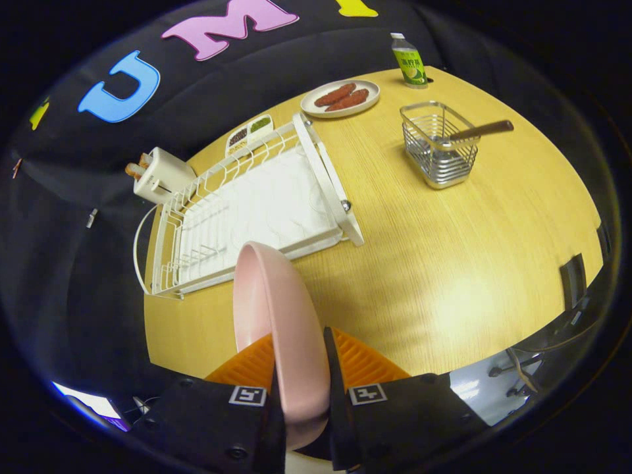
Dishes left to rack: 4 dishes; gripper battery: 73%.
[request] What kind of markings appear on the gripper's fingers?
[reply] The gripper's fingers bear square black-and-white fiducial markers.
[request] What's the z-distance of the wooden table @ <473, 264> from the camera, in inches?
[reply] 8.6 inches
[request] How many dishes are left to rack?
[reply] There are 4 dishes left to rack.
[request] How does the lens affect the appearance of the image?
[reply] The wide-angle lens produces a rounded, fisheye-like view with dark corners.
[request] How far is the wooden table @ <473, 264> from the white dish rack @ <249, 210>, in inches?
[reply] 14.8 inches
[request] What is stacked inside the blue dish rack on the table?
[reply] The dish rack is white rather than blue, and no dishes are stacked inside it.
